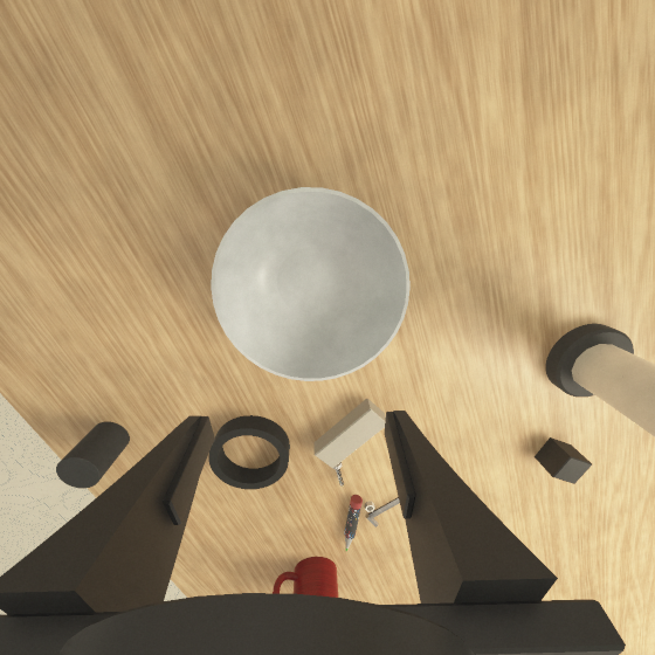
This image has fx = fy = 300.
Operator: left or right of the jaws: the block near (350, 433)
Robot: right
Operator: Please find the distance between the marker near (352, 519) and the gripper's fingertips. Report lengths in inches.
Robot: roughly 16.2 in
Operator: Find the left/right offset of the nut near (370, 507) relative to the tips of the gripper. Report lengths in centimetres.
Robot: 7.4 cm right
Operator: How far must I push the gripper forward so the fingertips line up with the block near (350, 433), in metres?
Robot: roughly 0.184 m
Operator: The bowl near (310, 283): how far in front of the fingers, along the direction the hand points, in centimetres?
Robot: roughly 22.7 cm
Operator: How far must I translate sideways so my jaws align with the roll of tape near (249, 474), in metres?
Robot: 0.090 m left
